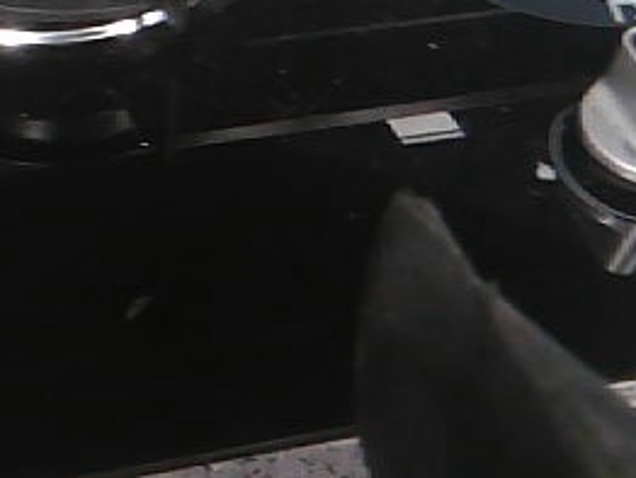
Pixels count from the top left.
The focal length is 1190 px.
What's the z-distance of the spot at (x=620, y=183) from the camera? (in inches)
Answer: roughly 15.6 in
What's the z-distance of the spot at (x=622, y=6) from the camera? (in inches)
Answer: roughly 17.8 in
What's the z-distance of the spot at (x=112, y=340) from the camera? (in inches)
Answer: roughly 13.3 in
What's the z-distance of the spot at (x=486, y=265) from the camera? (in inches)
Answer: roughly 14.7 in
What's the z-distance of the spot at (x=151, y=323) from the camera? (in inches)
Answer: roughly 13.5 in
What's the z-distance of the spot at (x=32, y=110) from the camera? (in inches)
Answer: roughly 15.0 in
